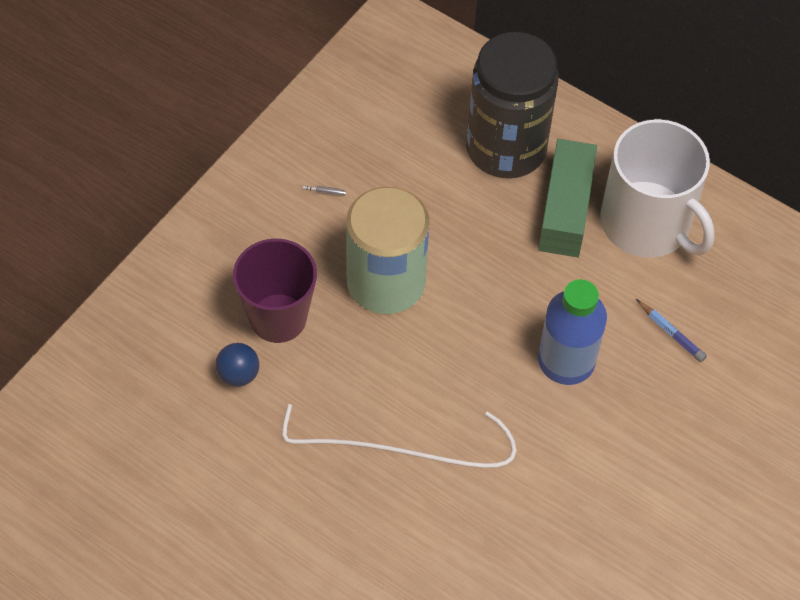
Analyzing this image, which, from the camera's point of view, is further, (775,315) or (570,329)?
(775,315)

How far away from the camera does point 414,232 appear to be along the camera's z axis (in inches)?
59.57

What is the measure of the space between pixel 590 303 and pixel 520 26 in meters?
0.705

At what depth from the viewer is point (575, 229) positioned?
1600 mm

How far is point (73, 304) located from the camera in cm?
253.4

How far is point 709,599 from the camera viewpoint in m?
1.461

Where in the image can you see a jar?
(511, 104)

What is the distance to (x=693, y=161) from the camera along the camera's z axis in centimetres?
160.7

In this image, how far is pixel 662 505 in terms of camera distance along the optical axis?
1.505 meters

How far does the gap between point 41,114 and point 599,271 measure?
1346 millimetres

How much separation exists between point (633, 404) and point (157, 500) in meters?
0.435

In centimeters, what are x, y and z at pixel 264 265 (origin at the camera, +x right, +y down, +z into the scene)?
(-12.4, -3.1, 156.4)

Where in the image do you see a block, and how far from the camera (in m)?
(568, 198), 1.617 m

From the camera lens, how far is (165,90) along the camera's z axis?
273.8 centimetres

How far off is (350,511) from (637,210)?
38.2 centimetres

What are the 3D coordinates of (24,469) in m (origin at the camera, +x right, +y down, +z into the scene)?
(-0.330, 0.149, 1.509)

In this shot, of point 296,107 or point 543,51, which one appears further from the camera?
point 296,107

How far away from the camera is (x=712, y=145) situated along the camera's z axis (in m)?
2.034

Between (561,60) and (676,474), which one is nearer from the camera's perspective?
(676,474)
